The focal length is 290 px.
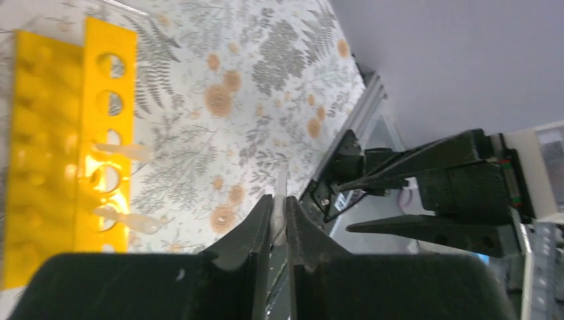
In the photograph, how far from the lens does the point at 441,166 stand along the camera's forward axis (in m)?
0.208

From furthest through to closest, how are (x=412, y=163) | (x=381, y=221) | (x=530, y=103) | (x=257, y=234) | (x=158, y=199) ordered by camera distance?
1. (x=530, y=103)
2. (x=158, y=199)
3. (x=381, y=221)
4. (x=412, y=163)
5. (x=257, y=234)

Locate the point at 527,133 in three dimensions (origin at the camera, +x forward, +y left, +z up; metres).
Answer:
(0.190, -0.164, 0.020)

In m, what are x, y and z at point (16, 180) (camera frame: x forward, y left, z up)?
(0.253, 0.238, -0.015)

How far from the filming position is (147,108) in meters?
0.345

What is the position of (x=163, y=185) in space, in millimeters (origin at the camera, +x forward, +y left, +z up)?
(358, 151, -28)

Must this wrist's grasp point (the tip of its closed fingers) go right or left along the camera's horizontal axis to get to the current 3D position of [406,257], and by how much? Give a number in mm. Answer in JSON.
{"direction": "right", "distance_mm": 17}

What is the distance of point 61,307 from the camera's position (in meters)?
0.030

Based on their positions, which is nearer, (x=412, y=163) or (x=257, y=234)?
(x=257, y=234)

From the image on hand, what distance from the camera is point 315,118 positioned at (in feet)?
1.899

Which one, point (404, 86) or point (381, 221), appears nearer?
point (381, 221)

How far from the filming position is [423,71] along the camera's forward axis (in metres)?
0.698

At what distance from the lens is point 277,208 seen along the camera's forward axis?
0.131m

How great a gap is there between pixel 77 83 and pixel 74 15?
0.074 m

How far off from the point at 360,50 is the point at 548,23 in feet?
1.145

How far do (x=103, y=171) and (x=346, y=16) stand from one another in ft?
2.002

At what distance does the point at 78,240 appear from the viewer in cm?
22.0

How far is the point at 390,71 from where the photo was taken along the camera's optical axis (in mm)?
741

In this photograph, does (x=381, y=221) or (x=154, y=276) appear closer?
(x=154, y=276)

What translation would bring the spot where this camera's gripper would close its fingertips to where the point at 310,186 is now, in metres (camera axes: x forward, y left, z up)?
(0.414, -0.054, -0.027)

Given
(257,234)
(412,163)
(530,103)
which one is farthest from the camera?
(530,103)

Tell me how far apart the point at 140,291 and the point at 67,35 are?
35.9cm

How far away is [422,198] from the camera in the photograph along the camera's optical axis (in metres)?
0.244

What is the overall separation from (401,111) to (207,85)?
1.988 ft

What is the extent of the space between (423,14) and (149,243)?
0.675 meters

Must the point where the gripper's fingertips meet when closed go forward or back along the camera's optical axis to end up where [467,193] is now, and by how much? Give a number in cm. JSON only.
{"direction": "forward", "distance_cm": 5.9}

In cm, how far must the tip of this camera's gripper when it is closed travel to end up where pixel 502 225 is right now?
15.1
